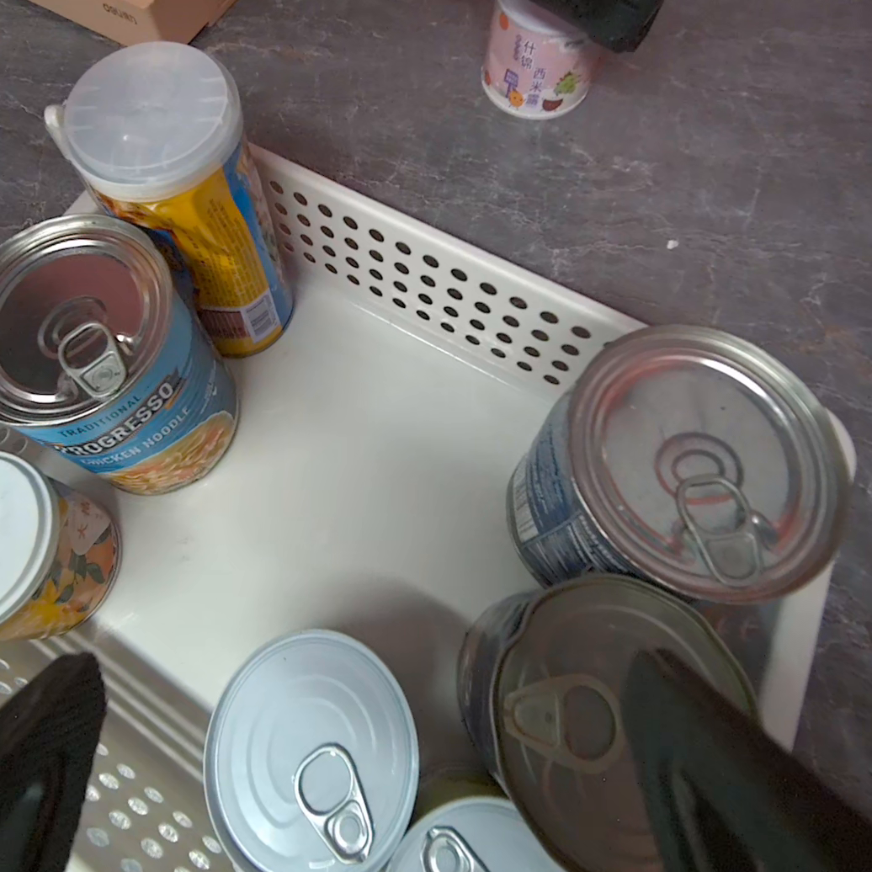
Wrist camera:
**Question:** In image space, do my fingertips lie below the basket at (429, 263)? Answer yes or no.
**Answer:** Yes.

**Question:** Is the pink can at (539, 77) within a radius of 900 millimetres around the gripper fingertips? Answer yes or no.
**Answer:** yes

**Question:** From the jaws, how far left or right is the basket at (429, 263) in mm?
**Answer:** Best guess: 34 millimetres right.

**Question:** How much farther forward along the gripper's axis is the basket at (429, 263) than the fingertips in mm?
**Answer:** 201 millimetres along the approach axis.

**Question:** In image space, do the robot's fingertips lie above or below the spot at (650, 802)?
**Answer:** The robot's fingertips appear above the spot at (650, 802) in the image.

